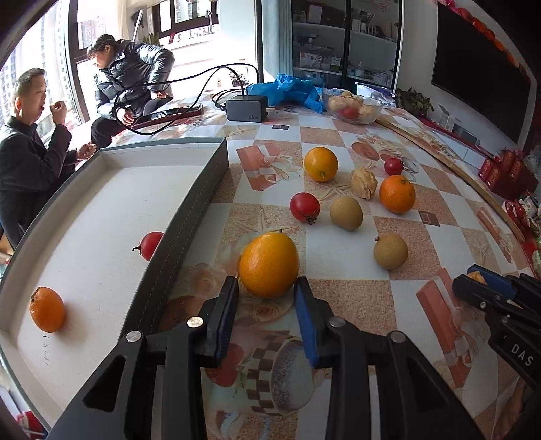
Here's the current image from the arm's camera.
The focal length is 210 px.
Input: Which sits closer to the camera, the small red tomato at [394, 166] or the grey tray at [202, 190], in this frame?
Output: the grey tray
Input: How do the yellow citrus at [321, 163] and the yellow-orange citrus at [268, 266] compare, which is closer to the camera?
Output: the yellow-orange citrus
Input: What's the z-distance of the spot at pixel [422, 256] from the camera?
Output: 0.14 meters
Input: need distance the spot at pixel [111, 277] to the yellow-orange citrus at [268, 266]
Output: 0.13 meters
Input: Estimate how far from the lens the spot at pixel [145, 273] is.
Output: 0.09 meters
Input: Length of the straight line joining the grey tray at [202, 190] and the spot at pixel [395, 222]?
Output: 0.17 meters
